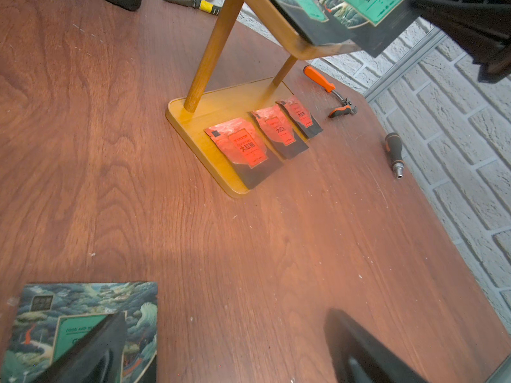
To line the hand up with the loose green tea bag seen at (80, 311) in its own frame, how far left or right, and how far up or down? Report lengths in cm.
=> Left: 9.4 centimetres, then down: 3.6 centimetres.
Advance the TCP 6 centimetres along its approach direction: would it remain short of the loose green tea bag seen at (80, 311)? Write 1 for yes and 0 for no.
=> 0
